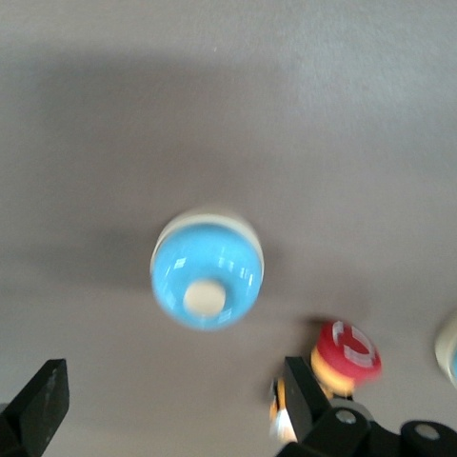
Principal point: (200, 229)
xyz of the red button relative to the camera, in mm, axes x forward, y right, z down. (205, 83, 68)
Where is the bell located with respect to the camera? Answer as x, y, z in mm, with axes x forward, y right, z down. (178, 3, 20)
